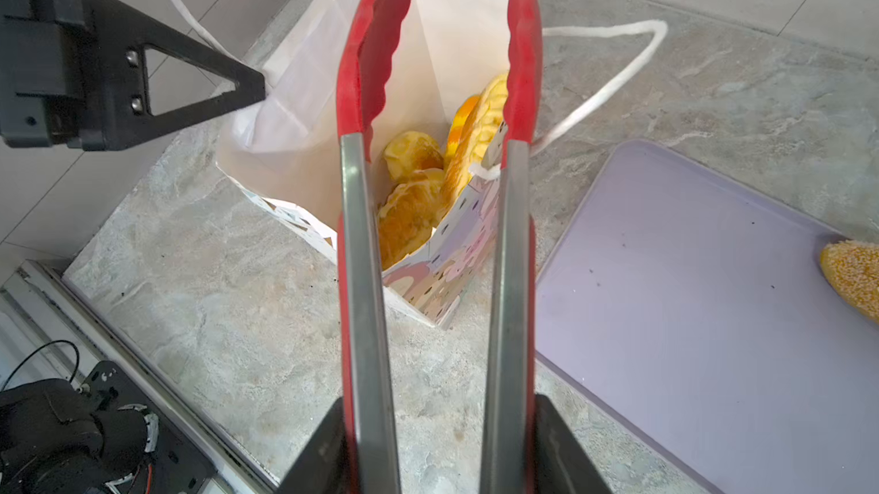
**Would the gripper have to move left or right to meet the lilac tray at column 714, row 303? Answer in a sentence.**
For alignment with the lilac tray at column 714, row 303, the direction of travel is right.

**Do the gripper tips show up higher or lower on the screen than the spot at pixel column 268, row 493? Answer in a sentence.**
In the shot, the gripper tips appear higher than the spot at pixel column 268, row 493.

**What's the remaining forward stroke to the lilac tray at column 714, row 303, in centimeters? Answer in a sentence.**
Moving straight along its axis, the tool tip reaches the level of the lilac tray at column 714, row 303 after 24 centimeters.

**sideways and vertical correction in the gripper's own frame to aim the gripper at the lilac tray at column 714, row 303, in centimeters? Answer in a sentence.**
To center the lilac tray at column 714, row 303 on the tool axis, the gripper moves 28 centimeters right and 17 centimeters down.

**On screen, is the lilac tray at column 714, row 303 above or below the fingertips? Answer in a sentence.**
In the photo, the lilac tray at column 714, row 303 is above the fingertips.

